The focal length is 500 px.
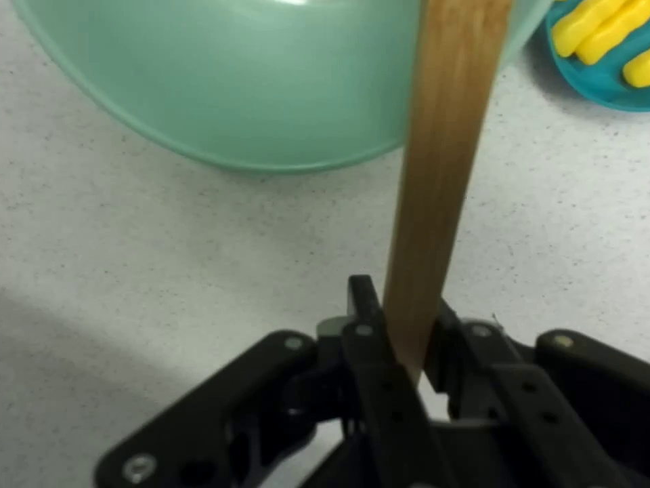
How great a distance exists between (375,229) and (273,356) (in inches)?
7.70

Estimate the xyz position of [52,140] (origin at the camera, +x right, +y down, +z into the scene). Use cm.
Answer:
(-14.9, -5.7, 26.4)

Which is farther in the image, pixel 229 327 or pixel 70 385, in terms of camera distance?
pixel 70 385

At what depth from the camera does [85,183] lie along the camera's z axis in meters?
0.281

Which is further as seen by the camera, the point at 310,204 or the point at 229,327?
the point at 229,327

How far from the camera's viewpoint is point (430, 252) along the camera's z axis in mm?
118

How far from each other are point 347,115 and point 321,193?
0.100m

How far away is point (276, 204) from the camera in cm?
29.1

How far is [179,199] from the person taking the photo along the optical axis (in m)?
0.288

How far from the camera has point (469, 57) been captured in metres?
0.089

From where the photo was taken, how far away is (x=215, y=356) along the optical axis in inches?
14.66

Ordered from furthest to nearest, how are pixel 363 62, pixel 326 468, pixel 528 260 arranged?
1. pixel 528 260
2. pixel 363 62
3. pixel 326 468

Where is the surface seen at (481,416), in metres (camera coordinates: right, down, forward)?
(0.032, 0.036, 0.106)

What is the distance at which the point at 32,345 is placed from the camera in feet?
1.190

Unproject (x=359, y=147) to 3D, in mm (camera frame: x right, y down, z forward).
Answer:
(12, -34, 178)

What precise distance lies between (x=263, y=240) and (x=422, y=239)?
0.658 feet

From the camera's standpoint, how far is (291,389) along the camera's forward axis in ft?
0.371

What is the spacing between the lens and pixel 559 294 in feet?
1.104

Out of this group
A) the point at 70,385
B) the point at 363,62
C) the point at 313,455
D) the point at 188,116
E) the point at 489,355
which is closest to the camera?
the point at 489,355

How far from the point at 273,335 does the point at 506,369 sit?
5.4 cm

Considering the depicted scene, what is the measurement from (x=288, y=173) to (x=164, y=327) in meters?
0.221

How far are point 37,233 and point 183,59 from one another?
178mm

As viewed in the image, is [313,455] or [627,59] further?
[313,455]
